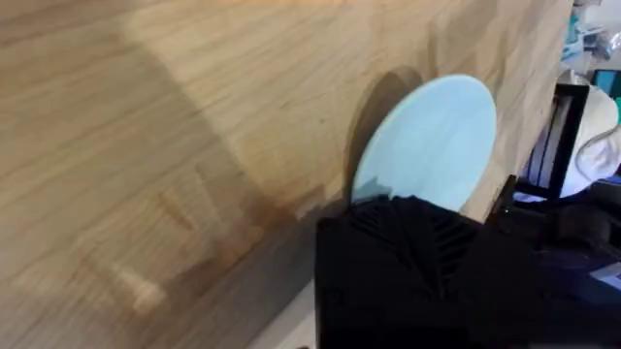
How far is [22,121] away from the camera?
0.08 metres

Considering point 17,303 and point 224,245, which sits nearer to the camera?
point 17,303

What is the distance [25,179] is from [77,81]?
0.03m

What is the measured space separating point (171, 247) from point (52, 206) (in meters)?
0.04

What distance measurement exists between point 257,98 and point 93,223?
6.5 centimetres

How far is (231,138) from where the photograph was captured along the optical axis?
12.1 cm

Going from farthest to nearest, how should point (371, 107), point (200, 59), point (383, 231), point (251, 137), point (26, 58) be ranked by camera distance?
point (371, 107) → point (383, 231) → point (251, 137) → point (200, 59) → point (26, 58)

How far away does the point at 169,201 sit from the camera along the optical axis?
10.8 cm

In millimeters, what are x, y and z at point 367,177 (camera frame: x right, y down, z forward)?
(32, 0, 192)

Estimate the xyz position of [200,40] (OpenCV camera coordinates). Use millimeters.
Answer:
(-31, -40, 103)

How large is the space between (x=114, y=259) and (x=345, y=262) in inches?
3.13

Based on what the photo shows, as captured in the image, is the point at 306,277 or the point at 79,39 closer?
the point at 79,39

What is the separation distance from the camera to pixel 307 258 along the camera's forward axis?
0.573 ft

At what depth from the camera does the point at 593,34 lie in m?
2.01

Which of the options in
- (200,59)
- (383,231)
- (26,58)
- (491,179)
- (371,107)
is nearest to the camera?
(26,58)

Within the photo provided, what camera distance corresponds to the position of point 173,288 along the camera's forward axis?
0.12 m

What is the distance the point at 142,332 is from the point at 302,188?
0.08 metres

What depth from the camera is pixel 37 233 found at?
0.271 ft

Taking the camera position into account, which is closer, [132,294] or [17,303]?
[17,303]

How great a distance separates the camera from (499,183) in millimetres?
557

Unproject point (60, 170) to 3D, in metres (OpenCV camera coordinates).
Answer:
(-0.058, -0.002, 0.083)

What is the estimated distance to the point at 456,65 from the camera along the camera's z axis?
27.9cm

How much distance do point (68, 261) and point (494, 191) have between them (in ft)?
1.84
